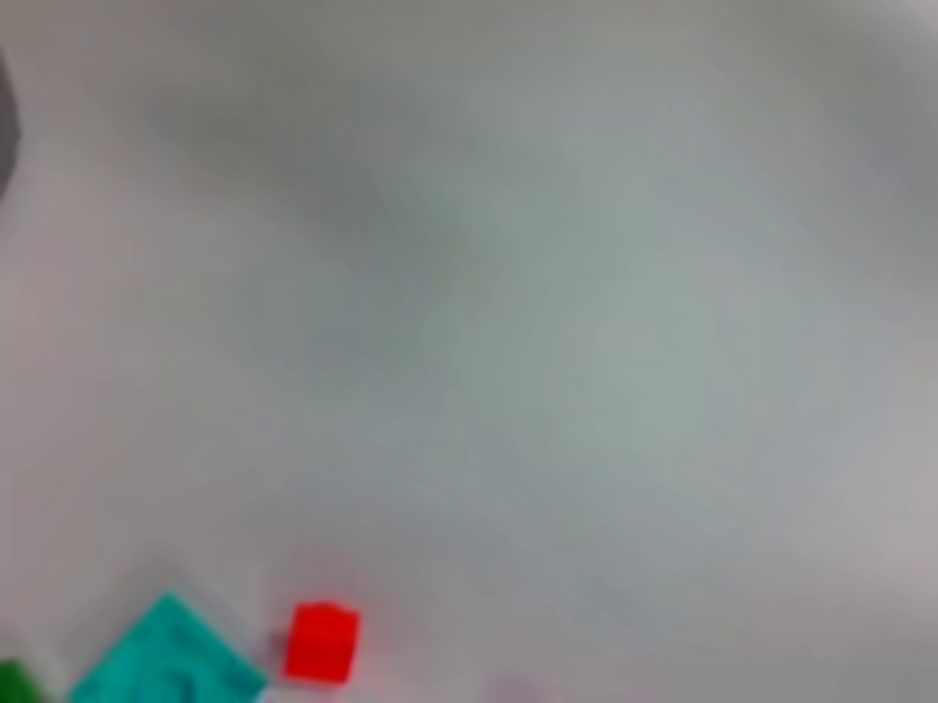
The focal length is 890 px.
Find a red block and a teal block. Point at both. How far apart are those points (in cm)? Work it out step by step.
Red block: at (323, 642), depth ≈ 20.8 cm
Teal block: at (167, 662), depth ≈ 20.5 cm
Difference in the image plane ≈ 3.5 cm
Depth difference = 20.8 − 20.5 = 0.3 cm
Straight-line distance = √(difference in the image plane² + depth difference²) = √(3.5² + 0.3²) = 3.5 cm
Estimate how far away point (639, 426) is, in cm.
25.8
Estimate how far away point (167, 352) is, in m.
0.24
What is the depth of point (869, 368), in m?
0.28
